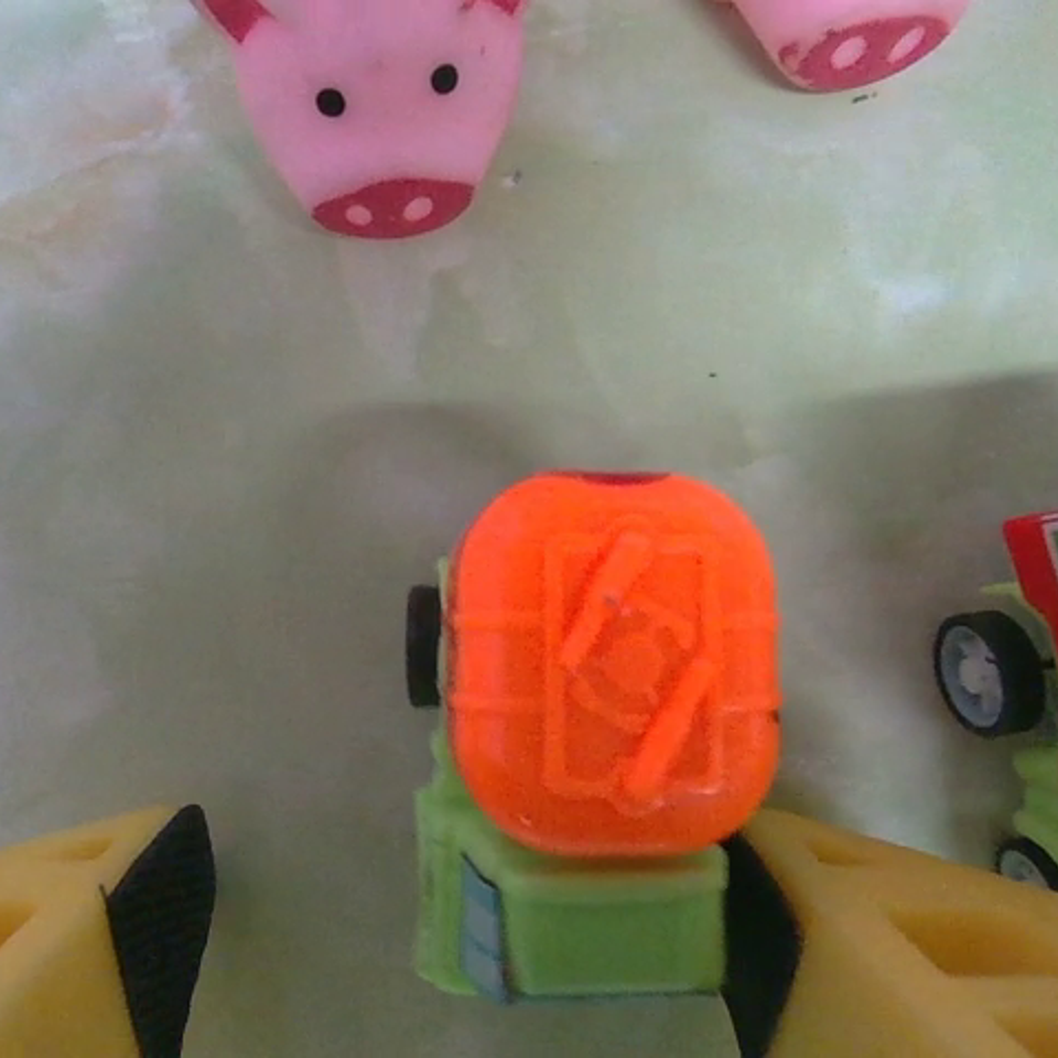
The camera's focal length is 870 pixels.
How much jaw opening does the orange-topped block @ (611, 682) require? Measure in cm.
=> 2.5 centimetres
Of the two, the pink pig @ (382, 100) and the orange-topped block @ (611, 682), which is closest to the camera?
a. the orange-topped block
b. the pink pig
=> a
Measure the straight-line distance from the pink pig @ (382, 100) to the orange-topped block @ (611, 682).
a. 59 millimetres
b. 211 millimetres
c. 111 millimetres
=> a
